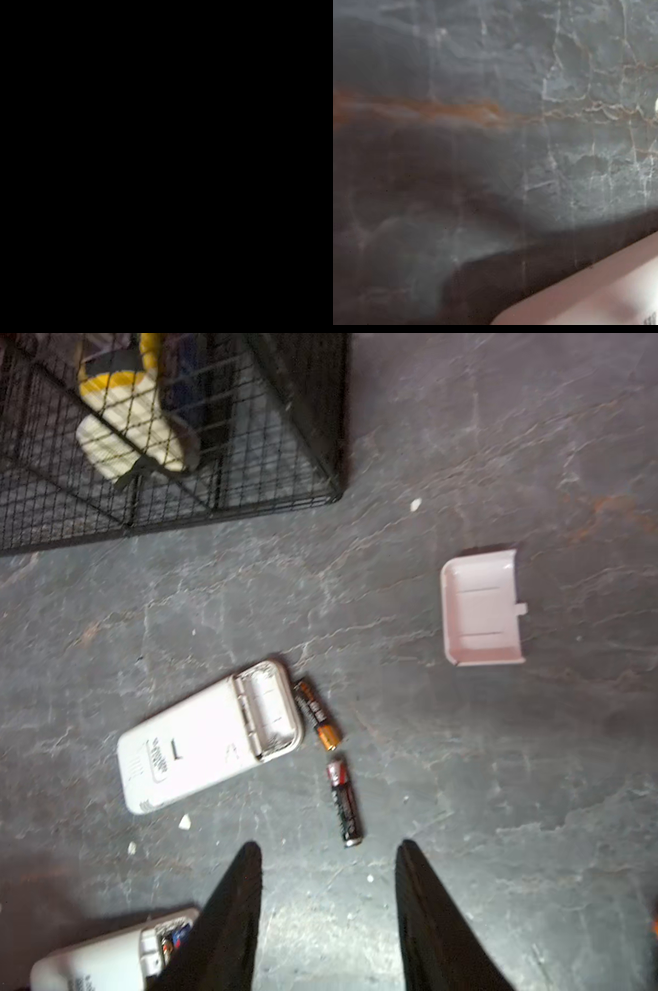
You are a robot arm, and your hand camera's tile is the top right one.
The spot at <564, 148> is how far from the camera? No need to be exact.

Approximately 10 centimetres.

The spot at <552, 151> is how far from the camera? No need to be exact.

Approximately 10 centimetres.

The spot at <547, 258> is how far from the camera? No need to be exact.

Approximately 10 centimetres.

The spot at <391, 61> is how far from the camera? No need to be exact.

Approximately 8 centimetres.

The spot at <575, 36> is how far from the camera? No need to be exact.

Approximately 10 centimetres.

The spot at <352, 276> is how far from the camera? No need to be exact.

Approximately 8 centimetres.

